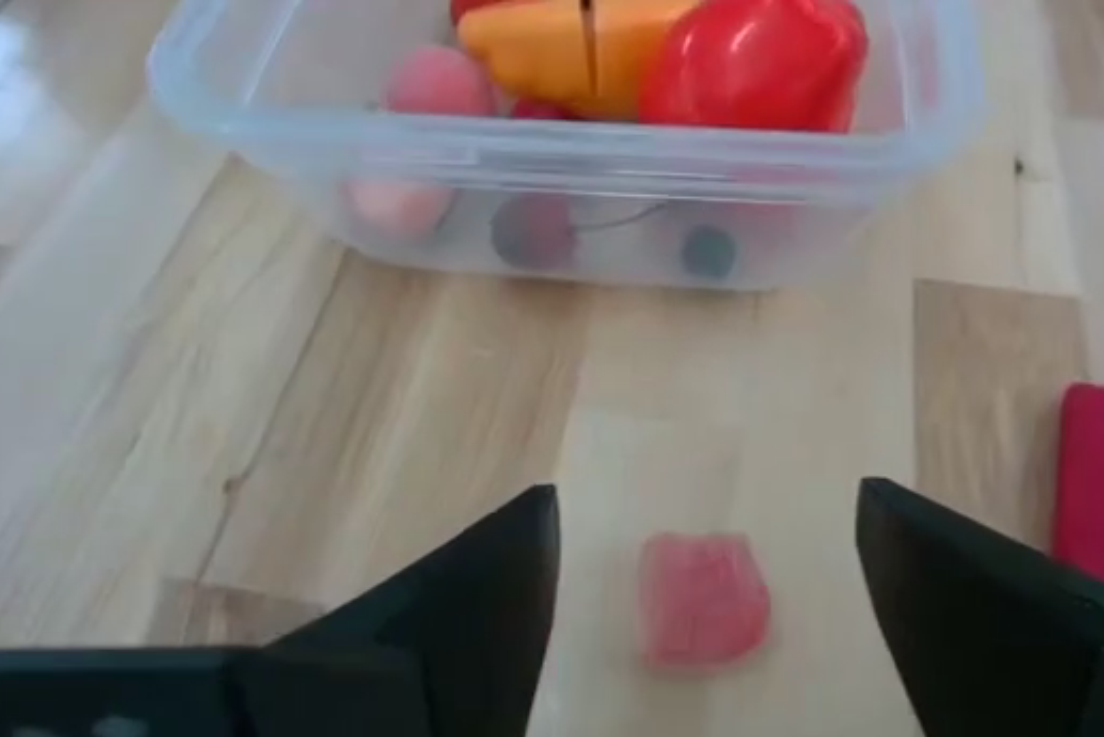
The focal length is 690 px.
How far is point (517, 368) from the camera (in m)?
0.186
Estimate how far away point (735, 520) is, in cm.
16.6
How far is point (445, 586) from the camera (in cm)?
7.1
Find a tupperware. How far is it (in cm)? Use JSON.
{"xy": [272, 159], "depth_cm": 14.0}
